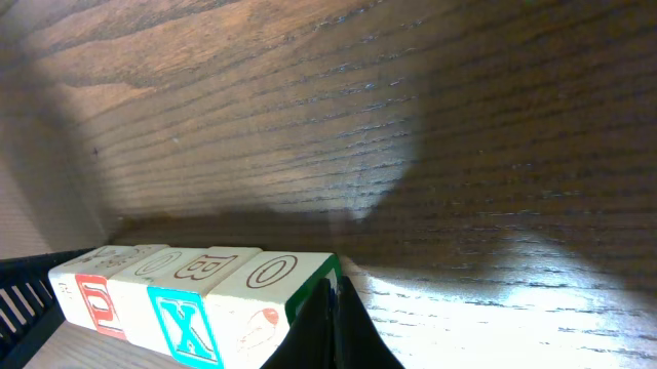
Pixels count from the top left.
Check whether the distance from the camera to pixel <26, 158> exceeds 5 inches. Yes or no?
Yes.
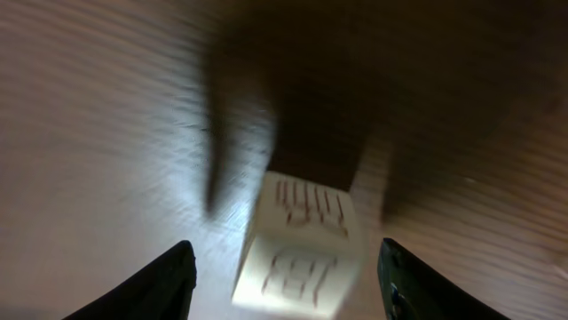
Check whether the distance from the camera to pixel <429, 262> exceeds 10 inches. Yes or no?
No.
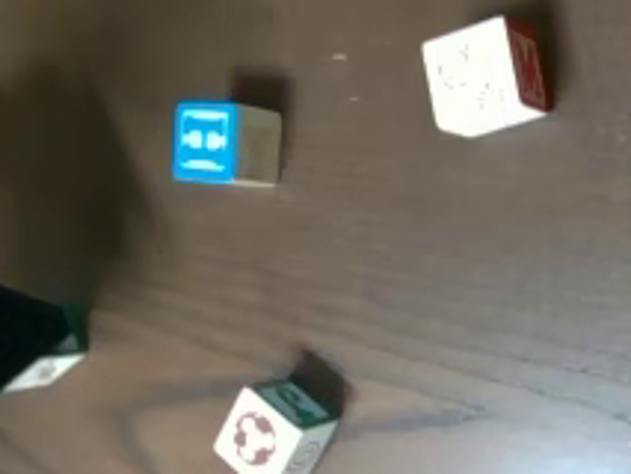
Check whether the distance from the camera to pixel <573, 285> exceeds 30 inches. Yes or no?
No.
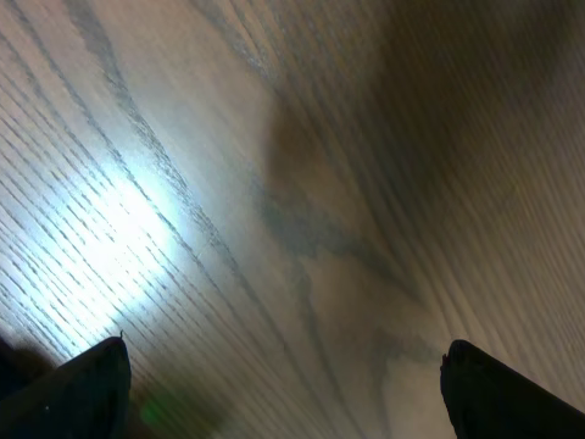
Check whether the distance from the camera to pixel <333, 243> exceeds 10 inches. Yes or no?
No.
